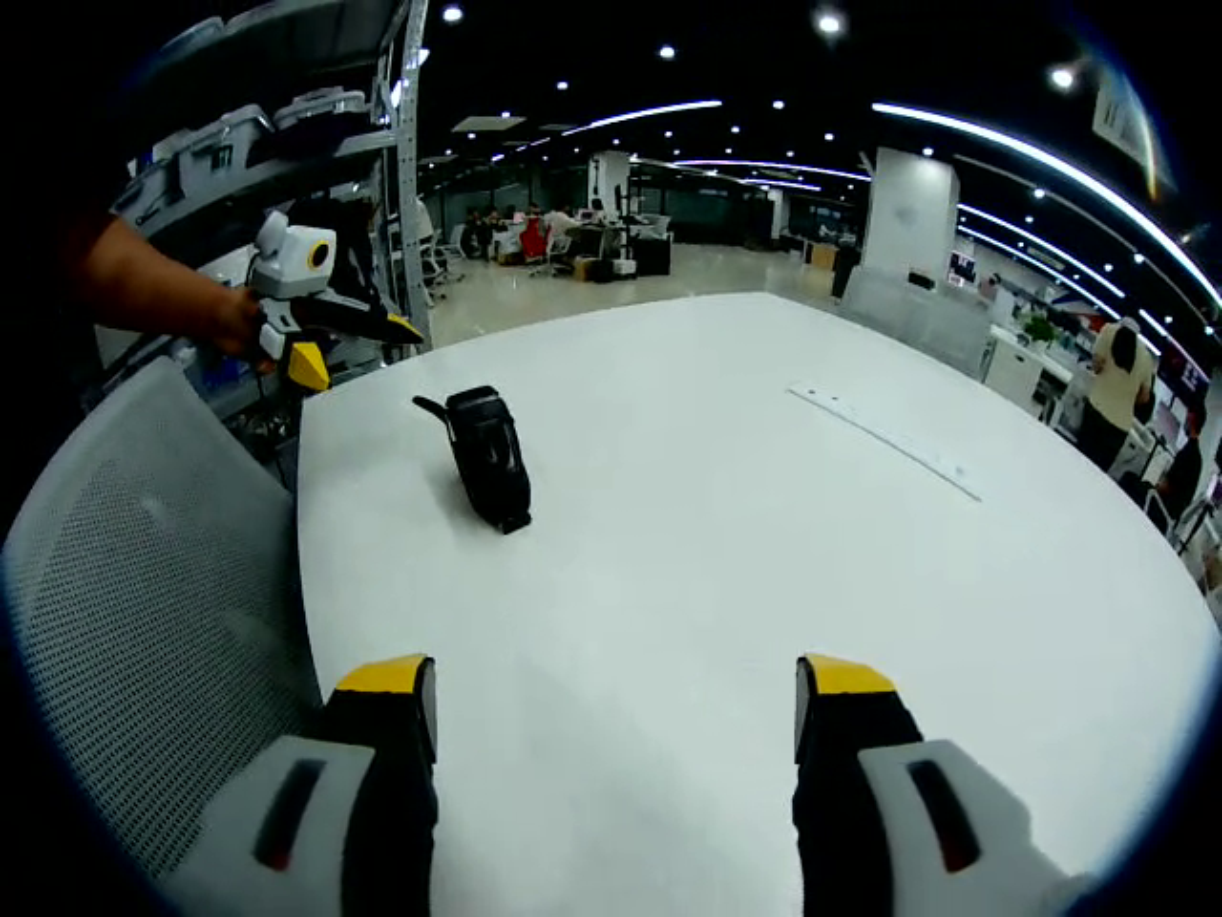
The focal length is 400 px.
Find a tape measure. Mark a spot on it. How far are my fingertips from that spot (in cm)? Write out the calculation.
Where the fingertips would meet: pixel (629, 656), depth ≈ 12.5 cm
Tape measure: pixel (487, 457), depth ≈ 28.0 cm
Ahead = object depth - fingertip depth = 28.0 - 12.5 = 15.5 cm
Right of the fingertips ≈ -9.7 cm
Down from the fingertips ≈ -7.2 cm
Straight-line distance = sqrt(ahead^2 + right^2 + down^2) = sqrt(15.5^2 + (-9.7)^2 + (-7.2)^2) = 19.7 cm
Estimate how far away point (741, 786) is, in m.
0.15
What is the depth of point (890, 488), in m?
0.34
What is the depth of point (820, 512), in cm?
31.1
